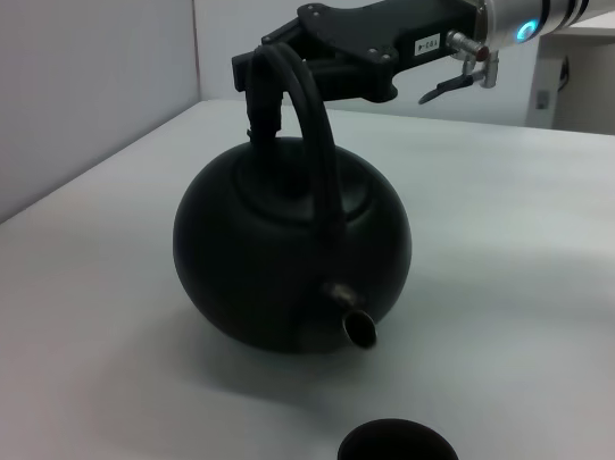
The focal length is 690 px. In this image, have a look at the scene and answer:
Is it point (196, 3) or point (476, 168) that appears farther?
point (196, 3)

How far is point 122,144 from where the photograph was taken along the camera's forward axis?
28.28 inches

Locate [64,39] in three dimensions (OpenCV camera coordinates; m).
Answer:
(-0.210, -0.166, 0.605)

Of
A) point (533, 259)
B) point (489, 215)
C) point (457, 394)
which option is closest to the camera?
point (457, 394)

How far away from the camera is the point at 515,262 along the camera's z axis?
50.5 centimetres

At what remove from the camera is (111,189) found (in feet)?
2.04

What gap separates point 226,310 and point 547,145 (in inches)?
19.29

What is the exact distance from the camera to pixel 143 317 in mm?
441

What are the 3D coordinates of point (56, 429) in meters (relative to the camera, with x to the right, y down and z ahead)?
(-0.126, 0.101, 0.352)

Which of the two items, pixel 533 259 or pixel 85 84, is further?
pixel 85 84

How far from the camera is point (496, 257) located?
1.680 ft

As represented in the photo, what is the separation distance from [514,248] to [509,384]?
0.537 feet

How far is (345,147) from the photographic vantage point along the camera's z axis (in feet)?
2.38

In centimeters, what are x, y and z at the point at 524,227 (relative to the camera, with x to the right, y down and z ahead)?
(17.4, -0.2, 55.6)

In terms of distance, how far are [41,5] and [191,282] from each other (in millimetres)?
334

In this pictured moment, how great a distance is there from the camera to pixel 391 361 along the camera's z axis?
1.316 ft

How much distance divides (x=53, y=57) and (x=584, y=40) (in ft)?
4.95

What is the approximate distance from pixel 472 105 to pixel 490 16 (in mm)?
452

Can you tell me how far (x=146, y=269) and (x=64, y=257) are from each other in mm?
66

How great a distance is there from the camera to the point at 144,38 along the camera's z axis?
733mm

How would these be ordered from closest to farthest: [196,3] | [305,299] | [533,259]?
1. [305,299]
2. [533,259]
3. [196,3]

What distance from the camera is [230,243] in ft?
1.13

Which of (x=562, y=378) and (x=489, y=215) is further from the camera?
(x=489, y=215)
